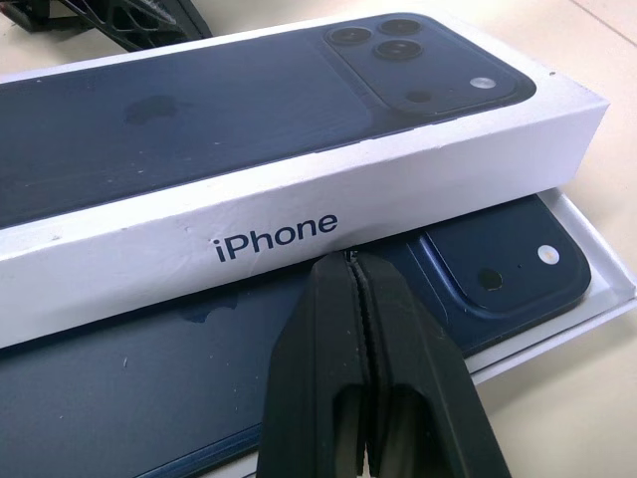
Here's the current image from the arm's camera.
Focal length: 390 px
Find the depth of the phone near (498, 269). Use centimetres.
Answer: 10.6 centimetres from the camera.
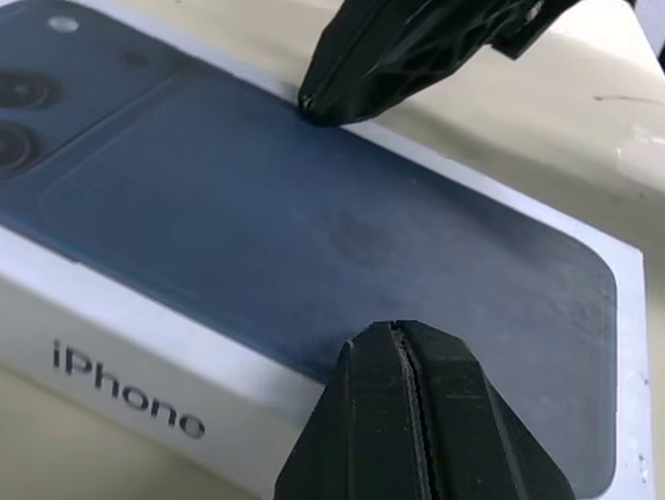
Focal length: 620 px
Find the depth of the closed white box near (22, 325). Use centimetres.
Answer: 10.0 centimetres from the camera.
